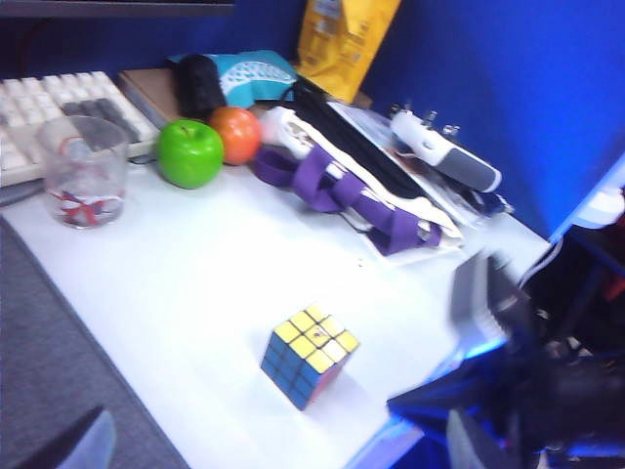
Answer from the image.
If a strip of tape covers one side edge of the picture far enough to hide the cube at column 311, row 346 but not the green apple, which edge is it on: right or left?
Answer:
Right
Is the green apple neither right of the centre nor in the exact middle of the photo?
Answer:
Yes
